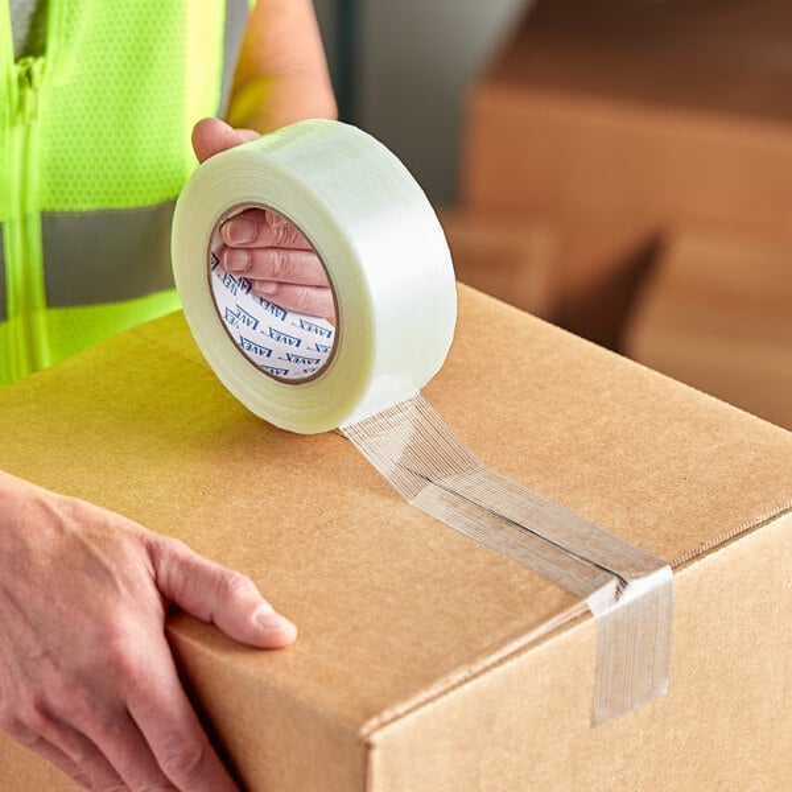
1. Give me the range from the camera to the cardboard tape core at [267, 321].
101.1 cm
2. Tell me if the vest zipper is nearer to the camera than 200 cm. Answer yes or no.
Yes
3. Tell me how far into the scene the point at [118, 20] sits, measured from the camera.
108.9 cm
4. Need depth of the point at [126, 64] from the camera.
110.2 cm
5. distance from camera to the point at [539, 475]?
95.7 cm
